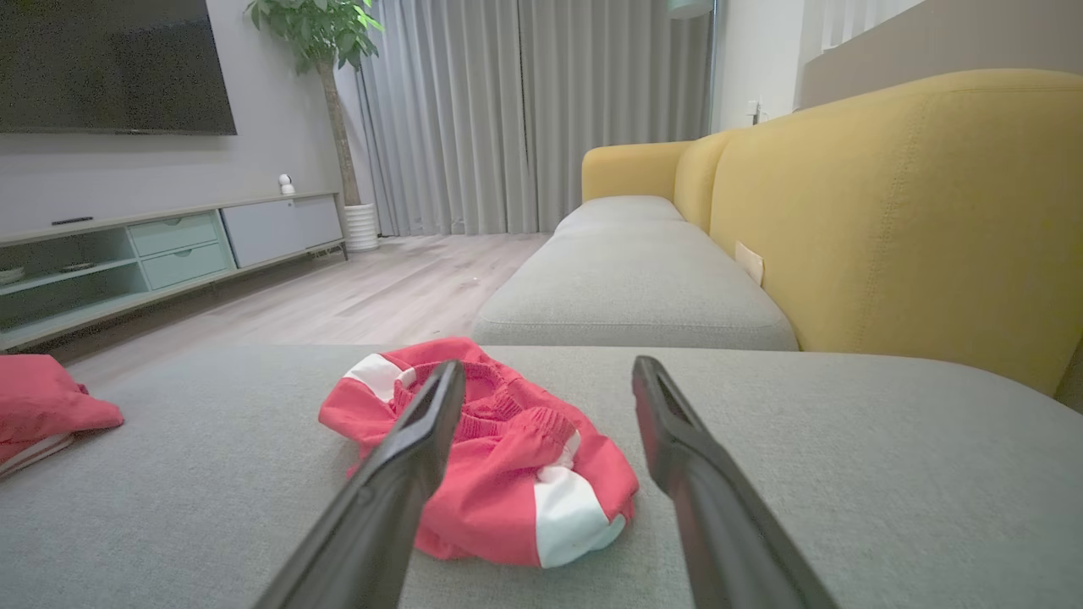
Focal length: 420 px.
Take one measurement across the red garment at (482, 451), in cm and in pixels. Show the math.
Actual size: about 13.4 cm
Edge pixels: (420, 548), (528, 381)
Apparent size = sqrt((528 - 420)^2 + (548 - 381)^2) = 199 px
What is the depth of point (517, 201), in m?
3.86
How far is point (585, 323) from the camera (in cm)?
69.3
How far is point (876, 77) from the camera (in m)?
1.02
